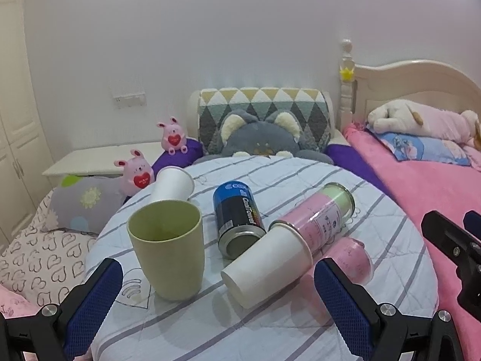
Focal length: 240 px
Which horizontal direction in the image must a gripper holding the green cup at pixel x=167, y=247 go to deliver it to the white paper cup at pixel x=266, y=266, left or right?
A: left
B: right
B
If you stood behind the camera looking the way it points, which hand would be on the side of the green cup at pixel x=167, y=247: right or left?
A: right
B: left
B
